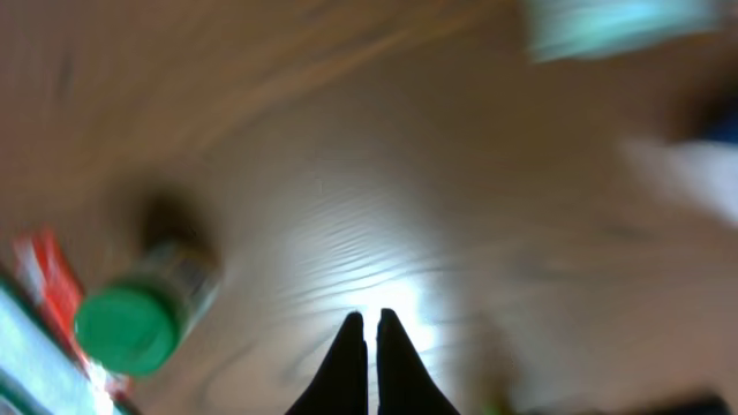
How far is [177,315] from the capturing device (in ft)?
0.763

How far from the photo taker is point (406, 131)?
273 mm

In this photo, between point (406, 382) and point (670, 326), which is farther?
point (670, 326)

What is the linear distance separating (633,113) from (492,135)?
0.326 ft

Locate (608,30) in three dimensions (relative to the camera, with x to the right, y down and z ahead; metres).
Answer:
(0.162, -0.117, 0.248)

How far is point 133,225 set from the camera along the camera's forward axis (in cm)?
30.3

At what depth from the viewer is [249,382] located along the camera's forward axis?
0.347 m

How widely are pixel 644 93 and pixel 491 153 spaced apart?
0.363 feet

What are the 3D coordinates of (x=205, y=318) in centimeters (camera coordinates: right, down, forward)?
(-14.0, 9.9, 32.8)

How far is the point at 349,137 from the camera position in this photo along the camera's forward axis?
27.5 cm

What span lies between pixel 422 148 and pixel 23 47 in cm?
29.3

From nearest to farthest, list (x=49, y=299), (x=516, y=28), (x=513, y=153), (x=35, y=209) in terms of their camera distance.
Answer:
1. (x=516, y=28)
2. (x=513, y=153)
3. (x=35, y=209)
4. (x=49, y=299)

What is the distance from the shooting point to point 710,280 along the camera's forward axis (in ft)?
0.987

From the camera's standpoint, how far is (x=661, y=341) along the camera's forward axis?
1.049 ft

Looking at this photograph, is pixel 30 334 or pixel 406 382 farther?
pixel 30 334

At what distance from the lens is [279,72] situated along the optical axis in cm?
26.3

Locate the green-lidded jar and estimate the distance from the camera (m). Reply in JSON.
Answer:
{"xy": [132, 323], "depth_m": 0.219}

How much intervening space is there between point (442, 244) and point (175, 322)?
19.5cm
